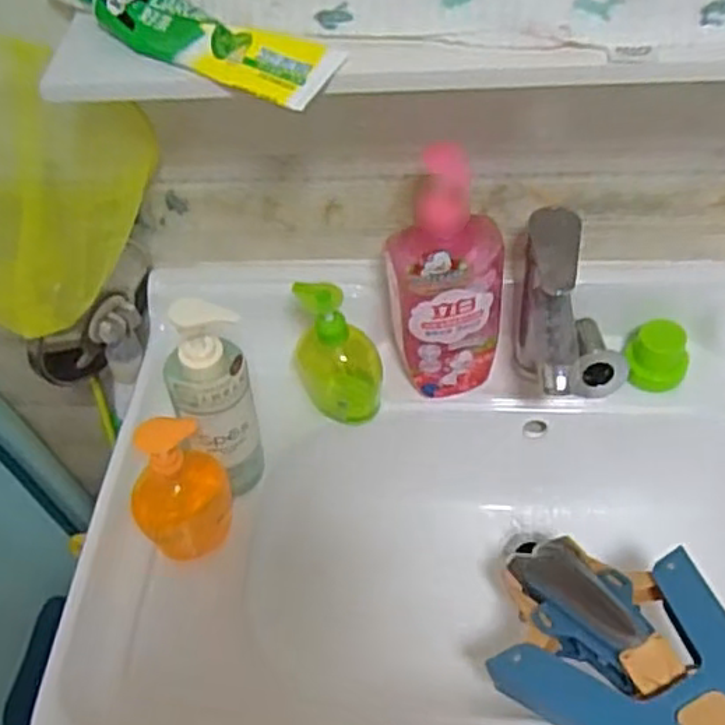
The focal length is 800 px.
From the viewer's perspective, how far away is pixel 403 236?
0.70m

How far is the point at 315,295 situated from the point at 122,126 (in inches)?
8.08

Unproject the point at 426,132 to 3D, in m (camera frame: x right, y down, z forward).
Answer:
(0.056, -0.199, 0.711)

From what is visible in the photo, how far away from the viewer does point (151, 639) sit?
0.69 meters

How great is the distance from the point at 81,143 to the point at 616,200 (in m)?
0.47

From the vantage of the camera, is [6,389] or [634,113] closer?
[634,113]

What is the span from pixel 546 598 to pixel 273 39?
48.6 cm

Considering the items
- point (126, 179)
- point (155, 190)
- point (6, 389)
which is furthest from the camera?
point (6, 389)

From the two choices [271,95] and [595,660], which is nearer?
[271,95]

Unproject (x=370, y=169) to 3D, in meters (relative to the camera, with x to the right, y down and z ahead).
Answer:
(0.008, -0.174, 0.741)

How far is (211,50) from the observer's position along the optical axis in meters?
0.55

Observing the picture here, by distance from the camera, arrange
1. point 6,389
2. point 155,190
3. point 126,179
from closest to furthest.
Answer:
point 126,179 < point 155,190 < point 6,389

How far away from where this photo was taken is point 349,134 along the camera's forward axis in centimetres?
71.5

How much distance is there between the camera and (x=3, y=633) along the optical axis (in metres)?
1.15

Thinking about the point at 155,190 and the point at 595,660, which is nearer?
the point at 595,660

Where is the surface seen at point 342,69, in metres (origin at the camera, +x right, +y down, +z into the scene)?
(-0.013, -0.190, 0.536)

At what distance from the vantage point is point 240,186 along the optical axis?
77.2cm

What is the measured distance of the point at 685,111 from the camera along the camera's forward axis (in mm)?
694

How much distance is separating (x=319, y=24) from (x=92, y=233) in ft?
0.89

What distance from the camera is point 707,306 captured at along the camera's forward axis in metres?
0.80

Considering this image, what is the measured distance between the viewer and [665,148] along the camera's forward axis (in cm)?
71.7

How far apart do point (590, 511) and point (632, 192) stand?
336 mm

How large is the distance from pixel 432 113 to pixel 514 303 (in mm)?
207
